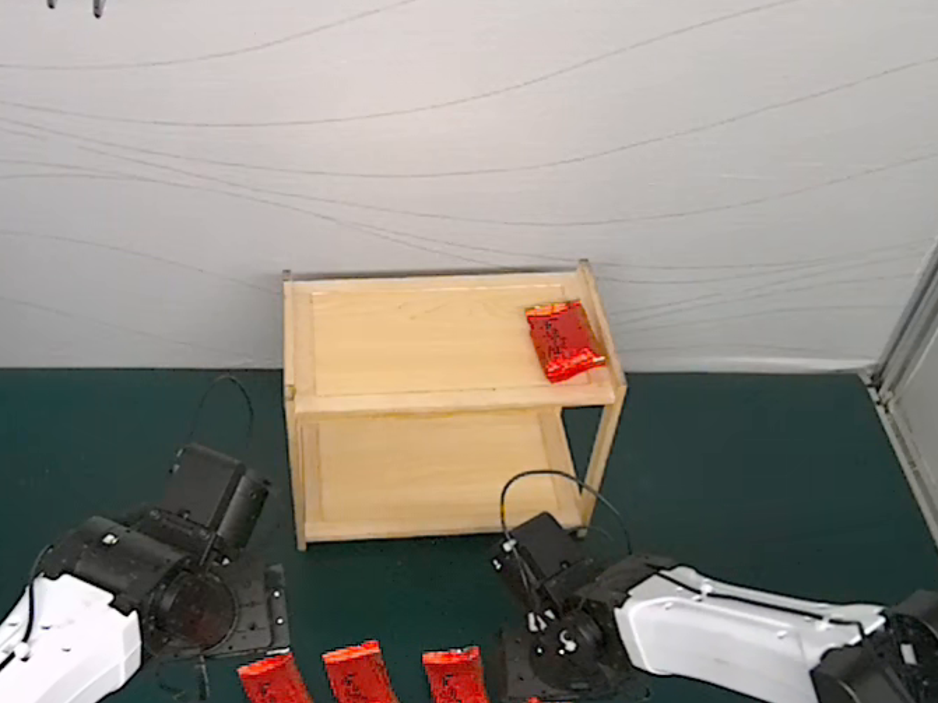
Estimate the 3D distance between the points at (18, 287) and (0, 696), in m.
0.77
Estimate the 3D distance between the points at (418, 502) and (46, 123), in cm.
54.1
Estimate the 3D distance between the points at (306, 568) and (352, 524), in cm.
7.0
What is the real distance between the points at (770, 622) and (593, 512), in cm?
46.8
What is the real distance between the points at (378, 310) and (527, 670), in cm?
38.0
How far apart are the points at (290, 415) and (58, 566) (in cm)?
38.1
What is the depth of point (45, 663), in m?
0.53
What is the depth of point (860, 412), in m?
1.23
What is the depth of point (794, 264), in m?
1.19
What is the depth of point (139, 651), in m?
0.57
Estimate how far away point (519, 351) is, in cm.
96.9
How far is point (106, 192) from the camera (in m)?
1.07
